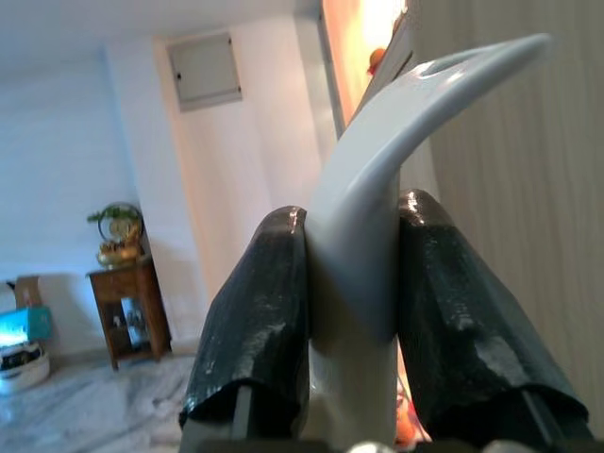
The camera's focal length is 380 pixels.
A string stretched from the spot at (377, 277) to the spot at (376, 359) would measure 2.2cm.
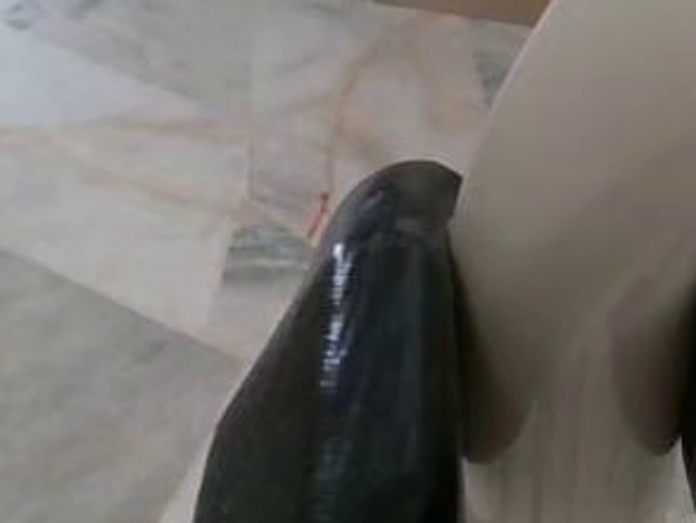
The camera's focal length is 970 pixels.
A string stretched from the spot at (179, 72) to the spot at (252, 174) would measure 20.9cm.
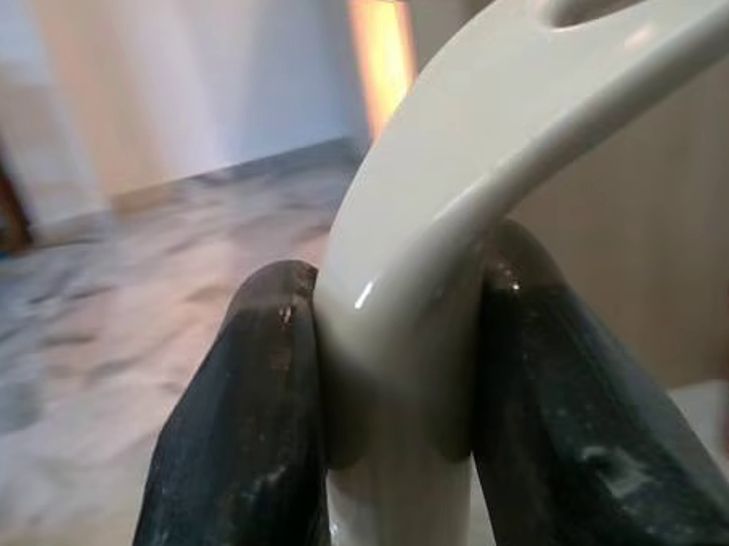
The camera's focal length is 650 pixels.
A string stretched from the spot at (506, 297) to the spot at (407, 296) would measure 1.2cm.
